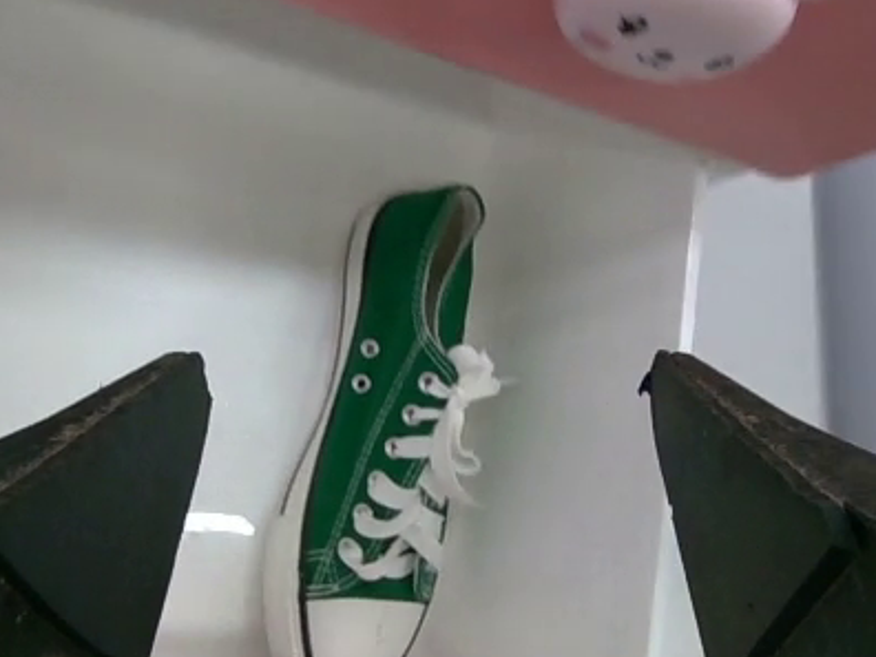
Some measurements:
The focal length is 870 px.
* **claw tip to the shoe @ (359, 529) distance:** 26.5 cm.
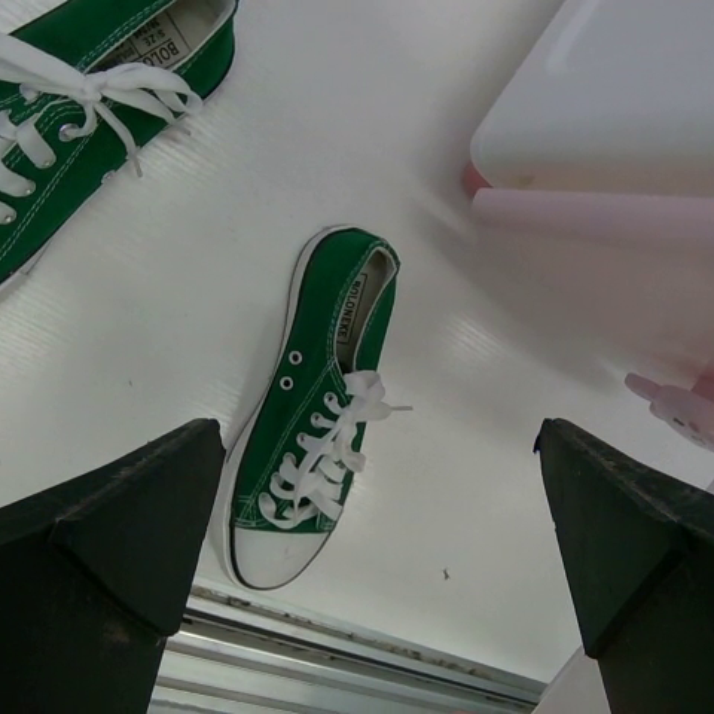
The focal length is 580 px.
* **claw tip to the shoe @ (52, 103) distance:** 21.2 cm.
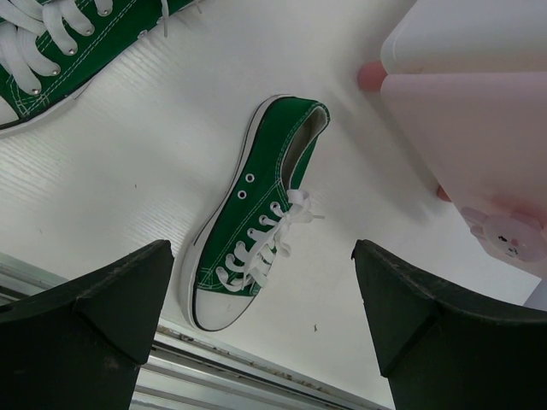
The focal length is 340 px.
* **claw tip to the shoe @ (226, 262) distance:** 17.1 cm.
